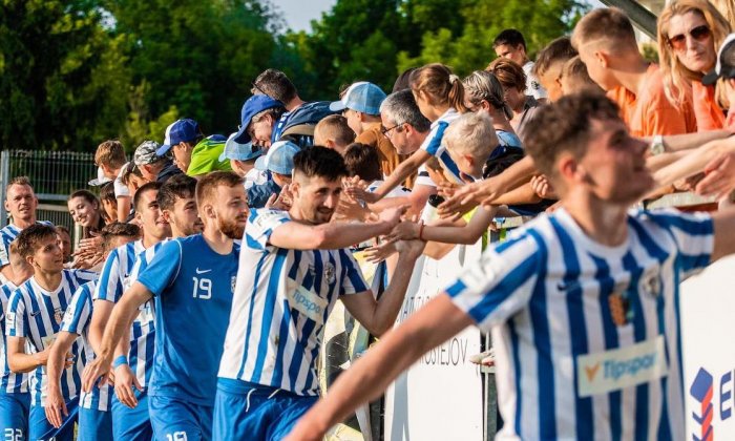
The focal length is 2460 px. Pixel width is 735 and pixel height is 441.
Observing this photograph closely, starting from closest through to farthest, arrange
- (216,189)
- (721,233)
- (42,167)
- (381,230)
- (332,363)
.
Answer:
(721,233) < (381,230) < (216,189) < (332,363) < (42,167)

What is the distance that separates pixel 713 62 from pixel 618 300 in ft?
11.9

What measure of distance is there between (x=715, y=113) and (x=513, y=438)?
3.72m

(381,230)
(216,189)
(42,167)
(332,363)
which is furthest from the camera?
(42,167)

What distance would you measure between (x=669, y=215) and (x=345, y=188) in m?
5.77

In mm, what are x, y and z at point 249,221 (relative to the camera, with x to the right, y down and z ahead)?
(-575, 3, 11952)

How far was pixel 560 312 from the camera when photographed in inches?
283

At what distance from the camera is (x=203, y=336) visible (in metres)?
14.1

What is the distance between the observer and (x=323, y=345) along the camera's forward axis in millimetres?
16274

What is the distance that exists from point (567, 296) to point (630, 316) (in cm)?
23

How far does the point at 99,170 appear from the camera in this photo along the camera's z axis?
79.0 ft

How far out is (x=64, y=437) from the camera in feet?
61.9

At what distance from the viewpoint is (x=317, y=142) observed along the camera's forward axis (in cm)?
1645

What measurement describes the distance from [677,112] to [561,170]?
3.98 m

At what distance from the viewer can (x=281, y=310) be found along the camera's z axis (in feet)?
38.6

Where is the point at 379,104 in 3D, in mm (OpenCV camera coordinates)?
(82, -792, 16756)

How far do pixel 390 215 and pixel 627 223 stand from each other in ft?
12.7

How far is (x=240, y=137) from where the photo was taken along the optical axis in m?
17.9

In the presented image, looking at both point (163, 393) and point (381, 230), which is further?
point (163, 393)

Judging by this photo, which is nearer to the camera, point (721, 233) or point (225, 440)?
point (721, 233)

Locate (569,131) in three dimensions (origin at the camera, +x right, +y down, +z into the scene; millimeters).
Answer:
(595, -261, 7225)

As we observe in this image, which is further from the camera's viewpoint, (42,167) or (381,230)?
(42,167)

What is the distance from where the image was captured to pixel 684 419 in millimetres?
7516
